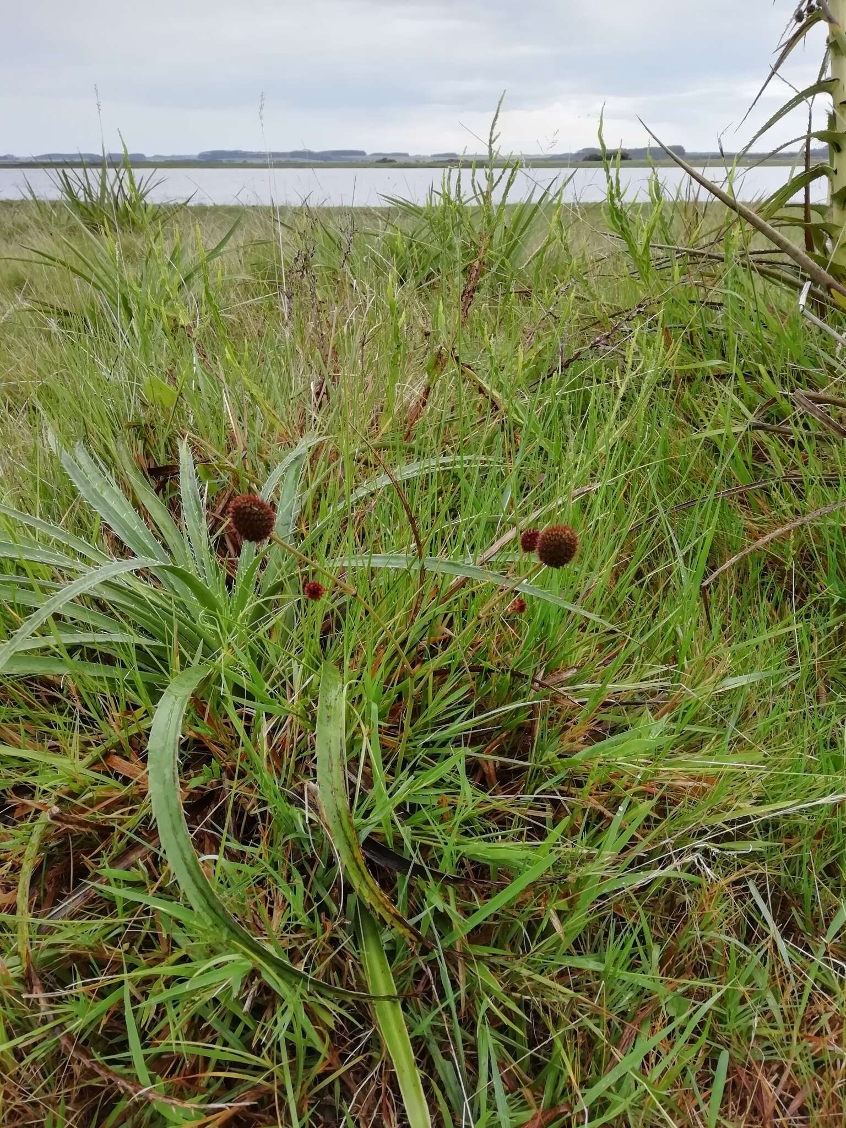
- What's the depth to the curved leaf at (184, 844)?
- Approximately 27.5 in
